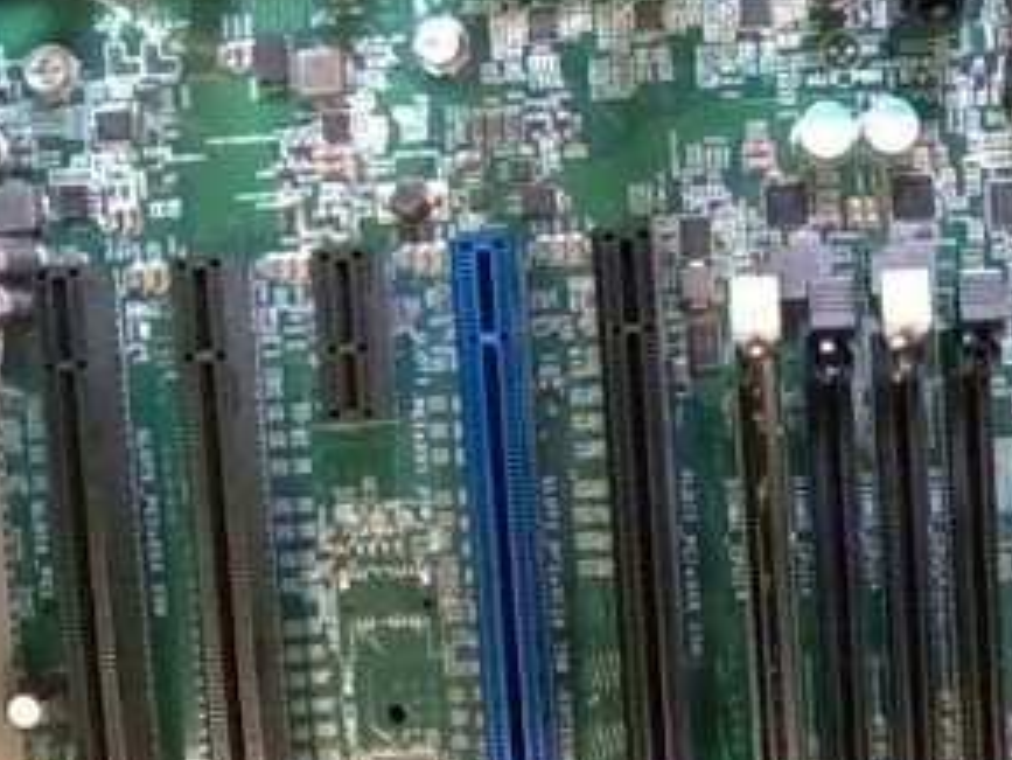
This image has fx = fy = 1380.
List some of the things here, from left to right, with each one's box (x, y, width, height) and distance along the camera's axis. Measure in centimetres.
1. white plastic connector: [728, 273, 53, 81], 19.2 cm
2. white plastic connector: [879, 266, 56, 84], 19.0 cm

